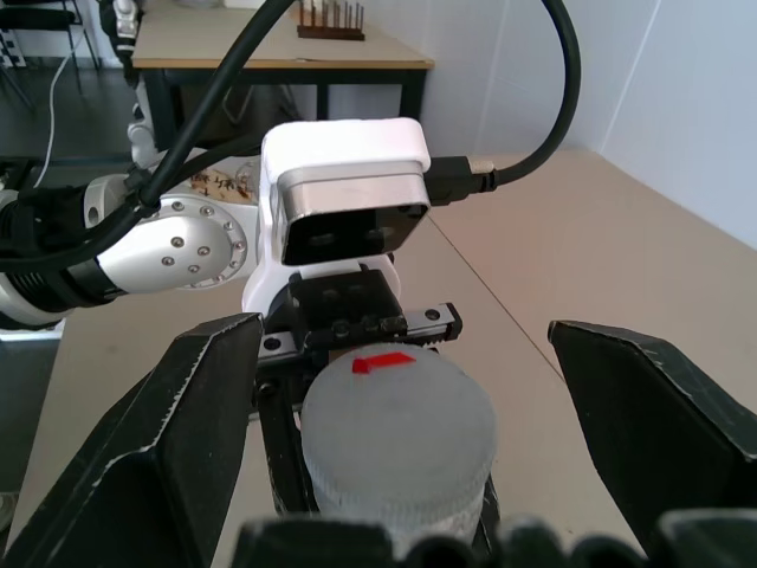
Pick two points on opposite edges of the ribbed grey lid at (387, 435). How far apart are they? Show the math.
Actual size ~ 4.5 cm
Edge pixels: (302, 413), (493, 463)
Size in the image = sqrt((493 - 302)**2 + (463 - 413)**2) = 197 px
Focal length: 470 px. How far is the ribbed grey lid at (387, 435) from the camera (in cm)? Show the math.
Depth = focal length * actual size / size in the image = 470 * 4.5 / 197 = 10.7 cm
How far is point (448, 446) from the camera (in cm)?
10.5
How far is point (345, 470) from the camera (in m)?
0.099
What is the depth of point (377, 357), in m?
0.129
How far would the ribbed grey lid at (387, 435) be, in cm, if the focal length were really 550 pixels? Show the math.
Depth = focal length * actual size / size in the image = 550 * 4.5 / 197 = 12.6 cm
